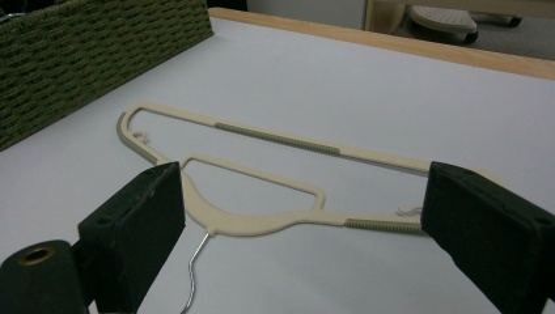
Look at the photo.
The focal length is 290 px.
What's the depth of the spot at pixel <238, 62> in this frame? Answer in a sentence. The depth at the spot at pixel <238, 62> is 443 mm.
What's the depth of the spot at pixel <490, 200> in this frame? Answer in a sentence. The depth at the spot at pixel <490, 200> is 71 mm.
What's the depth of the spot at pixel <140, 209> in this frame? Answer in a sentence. The depth at the spot at pixel <140, 209> is 70 mm.
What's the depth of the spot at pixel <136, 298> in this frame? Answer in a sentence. The depth at the spot at pixel <136, 298> is 69 mm.
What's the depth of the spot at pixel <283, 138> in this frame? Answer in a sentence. The depth at the spot at pixel <283, 138> is 304 mm.
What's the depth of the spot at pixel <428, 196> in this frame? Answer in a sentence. The depth at the spot at pixel <428, 196> is 93 mm.
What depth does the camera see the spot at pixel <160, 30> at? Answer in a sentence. In camera coordinates, the spot at pixel <160, 30> has a depth of 447 mm.
